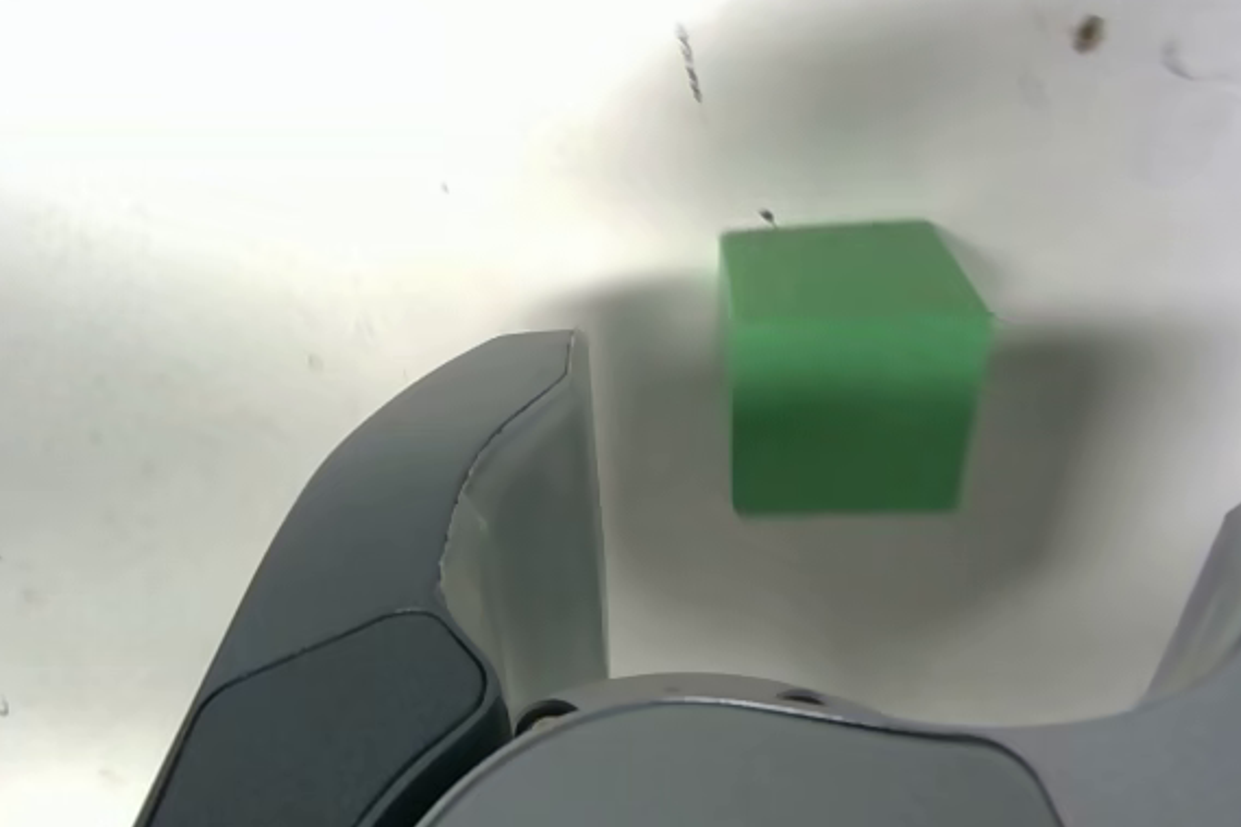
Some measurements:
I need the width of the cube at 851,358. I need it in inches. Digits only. 1.6
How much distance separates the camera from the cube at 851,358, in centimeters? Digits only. 13.4
